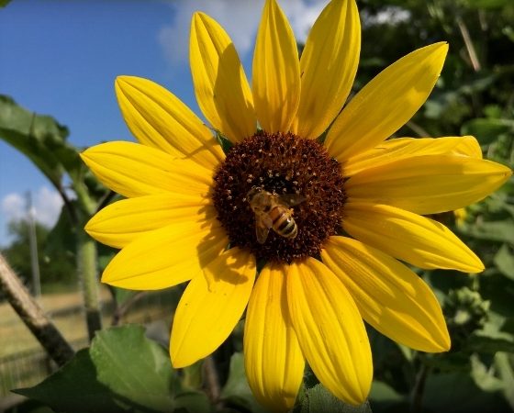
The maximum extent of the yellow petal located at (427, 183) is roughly 4 centimetres.
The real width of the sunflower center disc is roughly 3 centimetres.
